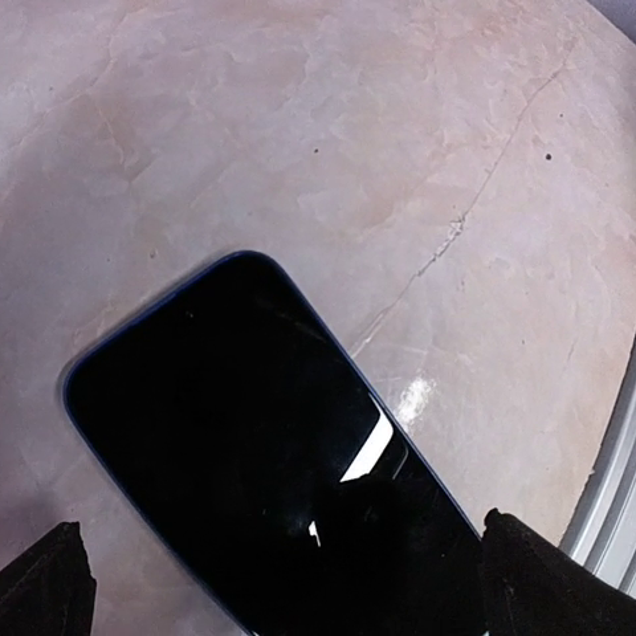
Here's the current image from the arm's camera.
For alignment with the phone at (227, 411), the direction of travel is left.
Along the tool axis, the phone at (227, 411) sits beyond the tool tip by 40 mm.
